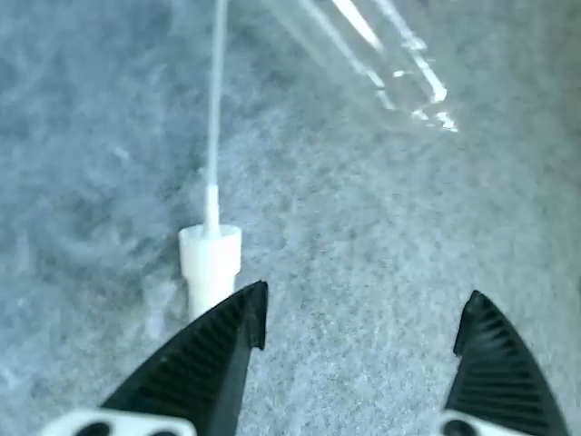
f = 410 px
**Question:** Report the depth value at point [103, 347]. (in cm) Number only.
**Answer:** 17

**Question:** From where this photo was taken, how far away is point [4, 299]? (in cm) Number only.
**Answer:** 15

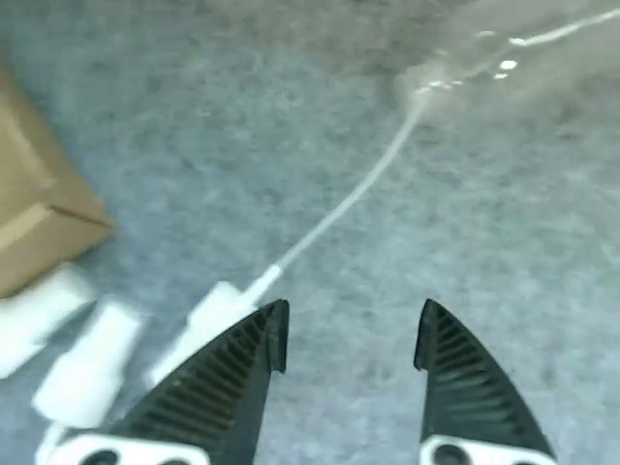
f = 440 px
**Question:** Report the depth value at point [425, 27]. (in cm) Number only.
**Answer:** 18

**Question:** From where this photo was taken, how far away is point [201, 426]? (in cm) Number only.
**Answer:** 8

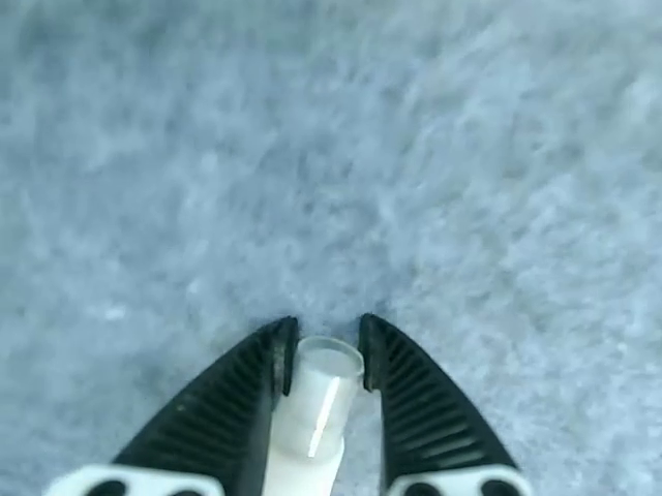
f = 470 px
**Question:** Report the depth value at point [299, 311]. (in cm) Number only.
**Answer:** 14

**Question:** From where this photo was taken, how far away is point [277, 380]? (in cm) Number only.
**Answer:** 12

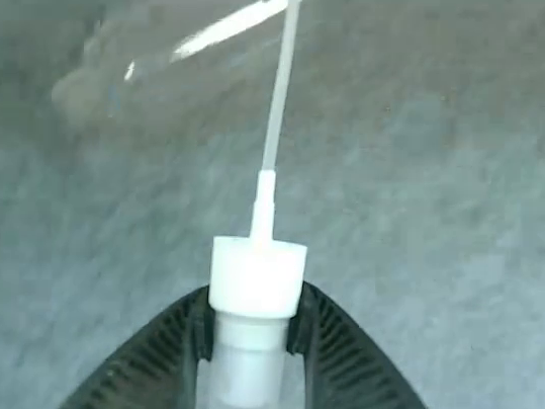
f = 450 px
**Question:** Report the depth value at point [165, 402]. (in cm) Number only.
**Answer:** 8

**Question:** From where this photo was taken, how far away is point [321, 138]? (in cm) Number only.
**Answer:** 21

